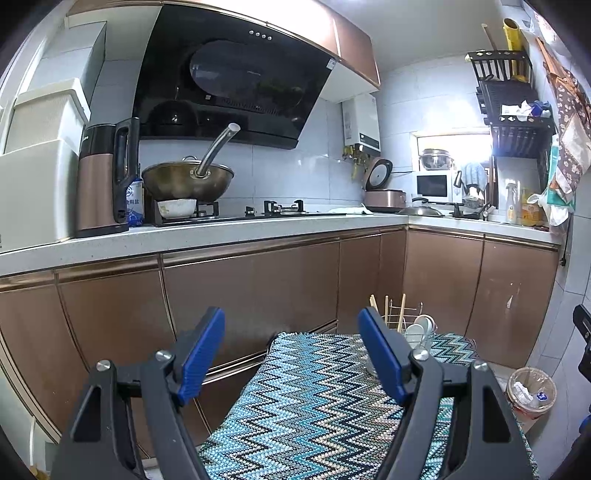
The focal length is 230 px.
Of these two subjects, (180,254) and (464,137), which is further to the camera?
(464,137)

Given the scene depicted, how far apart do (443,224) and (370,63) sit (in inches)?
44.55

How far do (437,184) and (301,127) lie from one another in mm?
1079

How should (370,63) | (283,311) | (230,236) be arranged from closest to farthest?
(230,236), (283,311), (370,63)

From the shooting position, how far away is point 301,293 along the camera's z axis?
0.70 metres

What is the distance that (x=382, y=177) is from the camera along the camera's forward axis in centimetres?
167.5

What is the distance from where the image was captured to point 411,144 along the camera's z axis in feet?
5.02

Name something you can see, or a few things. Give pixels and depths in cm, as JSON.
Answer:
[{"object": "cloth", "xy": [318, 398], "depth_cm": 39.7}, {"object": "white counter", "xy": [221, 230], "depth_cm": 50.1}, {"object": "wok", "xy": [189, 181], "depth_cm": 59.1}]

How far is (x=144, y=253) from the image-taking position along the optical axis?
1.298 feet

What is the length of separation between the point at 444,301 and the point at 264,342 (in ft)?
3.21

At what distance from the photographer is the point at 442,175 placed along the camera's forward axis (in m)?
1.34

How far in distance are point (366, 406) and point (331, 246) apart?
1.681ft

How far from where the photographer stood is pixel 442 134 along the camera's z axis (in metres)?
1.34

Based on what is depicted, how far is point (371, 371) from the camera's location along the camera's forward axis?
0.45m

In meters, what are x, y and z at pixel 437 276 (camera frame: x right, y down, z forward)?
(0.776, 0.148, 1.029)

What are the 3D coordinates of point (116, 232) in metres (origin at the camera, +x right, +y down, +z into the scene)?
(-0.390, -0.036, 0.393)

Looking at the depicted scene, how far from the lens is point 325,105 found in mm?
1416

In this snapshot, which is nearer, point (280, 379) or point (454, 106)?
point (280, 379)
